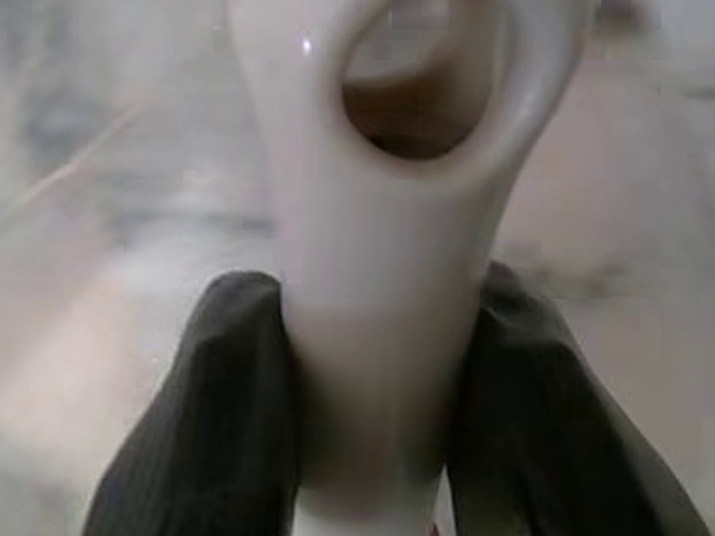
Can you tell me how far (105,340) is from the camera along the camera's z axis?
66.2 centimetres

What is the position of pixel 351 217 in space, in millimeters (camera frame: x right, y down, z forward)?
(-1, -4, 65)

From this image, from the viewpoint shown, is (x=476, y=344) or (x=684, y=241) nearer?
(x=476, y=344)

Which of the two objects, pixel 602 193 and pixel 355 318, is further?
pixel 602 193

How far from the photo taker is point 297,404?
3.09 inches

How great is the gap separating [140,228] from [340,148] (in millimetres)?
658

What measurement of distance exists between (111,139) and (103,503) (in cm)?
70.4

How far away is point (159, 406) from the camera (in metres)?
0.07

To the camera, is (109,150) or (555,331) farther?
(109,150)

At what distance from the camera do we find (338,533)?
0.10 metres

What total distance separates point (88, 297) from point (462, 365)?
637mm

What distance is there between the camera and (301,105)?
0.196ft

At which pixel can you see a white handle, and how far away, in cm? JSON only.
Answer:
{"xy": [394, 176], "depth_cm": 6.3}

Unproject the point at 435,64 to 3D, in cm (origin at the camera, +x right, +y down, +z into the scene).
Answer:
(0.7, -1.8, 6.8)

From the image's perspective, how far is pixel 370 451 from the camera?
0.08m

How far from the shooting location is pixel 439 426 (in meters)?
0.09

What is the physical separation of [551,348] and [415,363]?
0.01m

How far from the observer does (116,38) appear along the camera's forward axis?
0.76 metres
